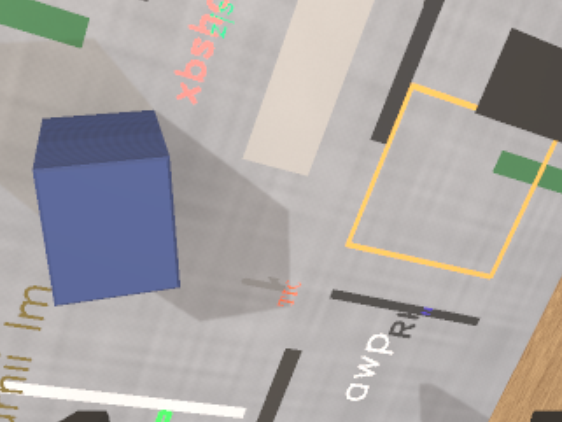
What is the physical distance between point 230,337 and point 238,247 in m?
0.032

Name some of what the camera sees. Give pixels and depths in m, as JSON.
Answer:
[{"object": "block", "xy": [105, 205], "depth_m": 0.152}]

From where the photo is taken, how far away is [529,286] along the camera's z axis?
0.247 m

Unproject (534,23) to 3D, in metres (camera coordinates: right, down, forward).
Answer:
(0.078, -0.057, 0.205)

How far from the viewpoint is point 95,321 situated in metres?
0.208

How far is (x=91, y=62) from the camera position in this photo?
7.00 inches

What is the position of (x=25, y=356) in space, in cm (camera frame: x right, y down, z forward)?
(-7.5, 4.2, 20.7)

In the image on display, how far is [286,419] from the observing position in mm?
242

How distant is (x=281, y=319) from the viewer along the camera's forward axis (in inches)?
8.85

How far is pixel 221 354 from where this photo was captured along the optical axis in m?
0.224

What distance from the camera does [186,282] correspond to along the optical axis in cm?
21.0

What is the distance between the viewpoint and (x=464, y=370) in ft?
0.837
